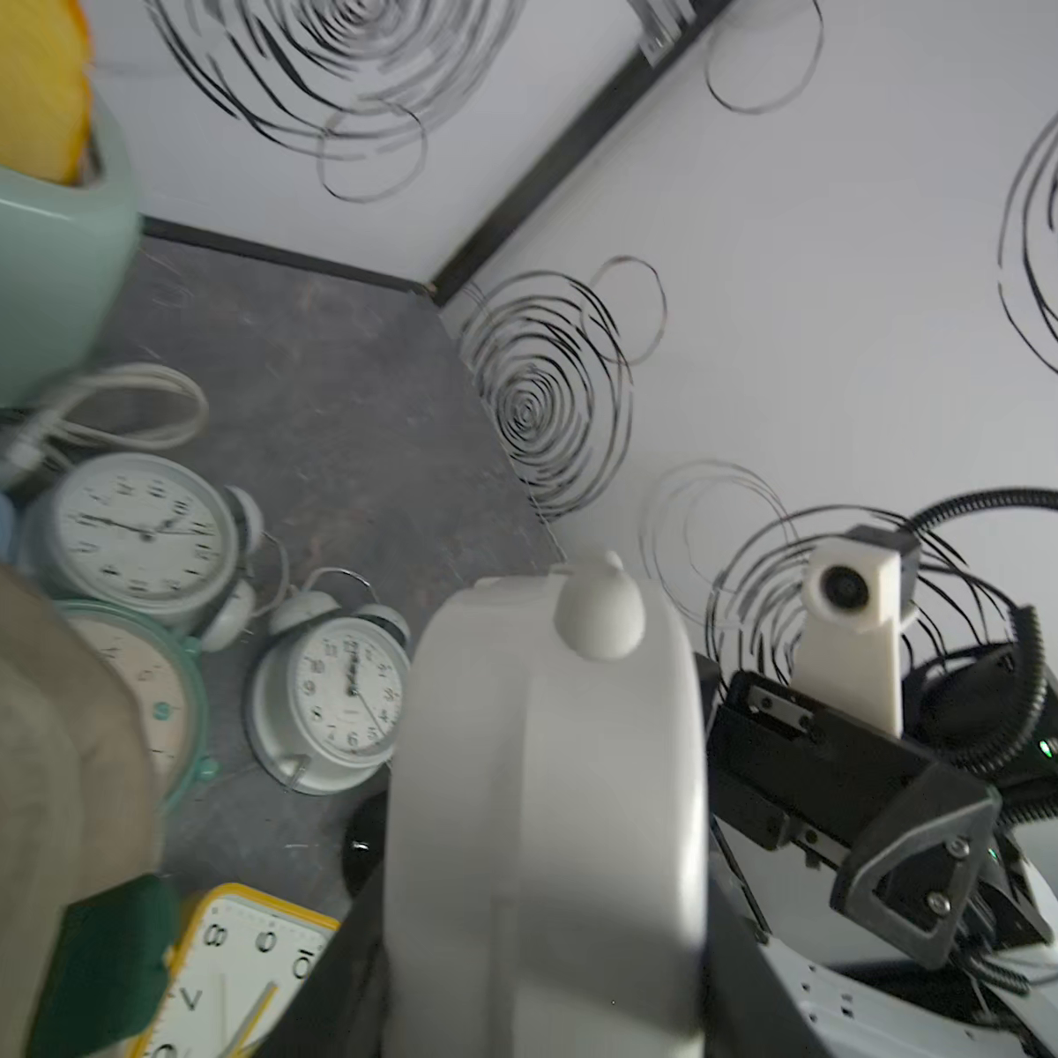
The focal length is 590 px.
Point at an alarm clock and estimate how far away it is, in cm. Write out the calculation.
Pixel: (138, 538)
Edge pixels: (124, 607), (176, 463)
Apparent size = √((176 - 124)² + (607 - 463)²) = 153 px
Physical size ≈ 9.7 cm
Depth = focal length · physical size / apparent size = 590 · 9.7 / 153 = 37.4 cm
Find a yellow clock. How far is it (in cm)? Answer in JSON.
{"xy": [250, 945], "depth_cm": 33.4}
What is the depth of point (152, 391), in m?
0.459
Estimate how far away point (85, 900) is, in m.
0.175
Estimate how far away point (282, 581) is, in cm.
47.1
